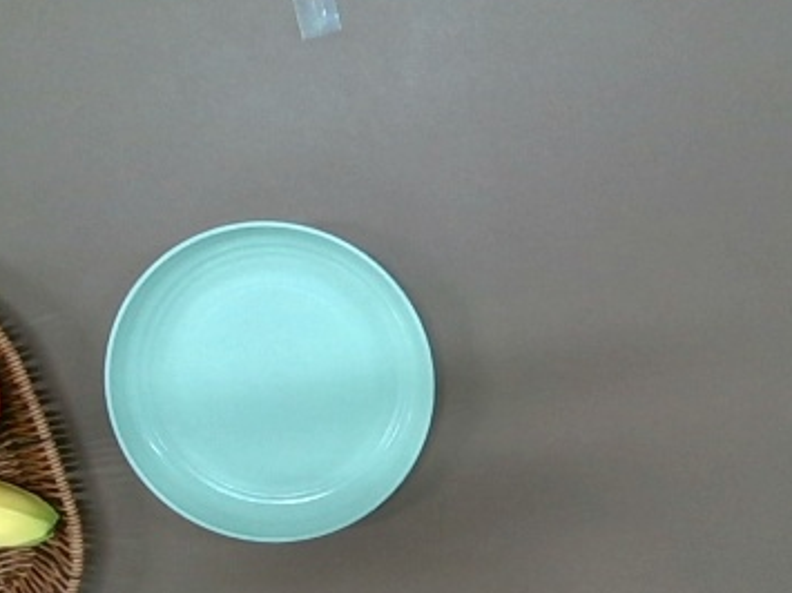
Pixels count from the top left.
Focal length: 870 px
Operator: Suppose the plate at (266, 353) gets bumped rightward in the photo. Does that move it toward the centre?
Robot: Yes
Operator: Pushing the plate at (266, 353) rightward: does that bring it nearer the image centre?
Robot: Yes
